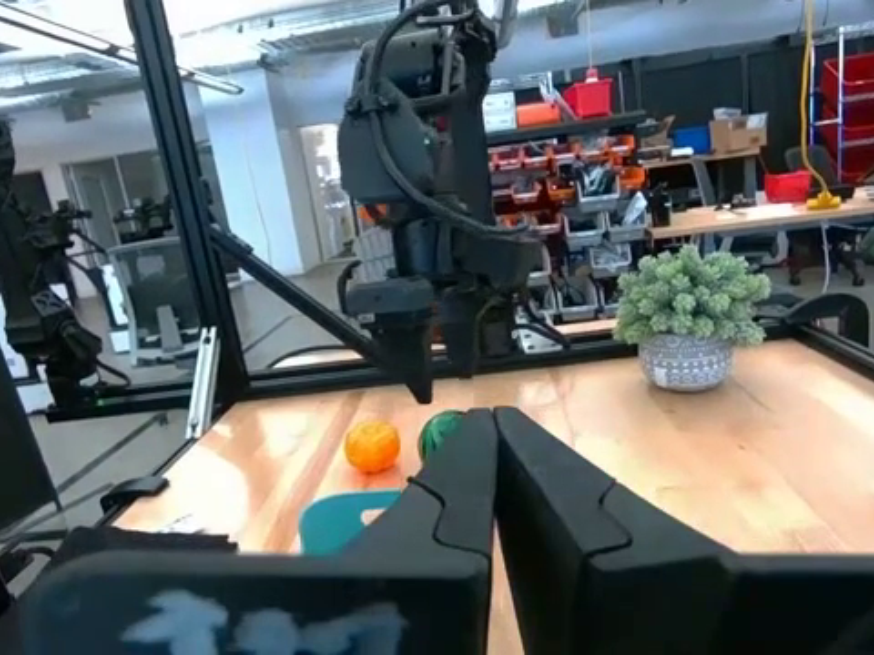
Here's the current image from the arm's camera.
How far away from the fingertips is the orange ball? 17.2 in
